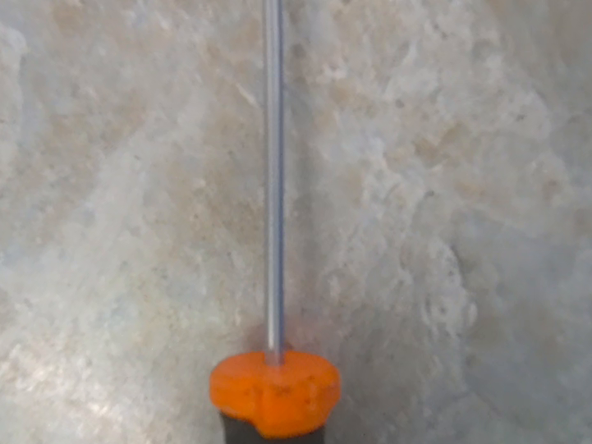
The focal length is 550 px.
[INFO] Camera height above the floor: 9cm
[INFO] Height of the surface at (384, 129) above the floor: 0cm
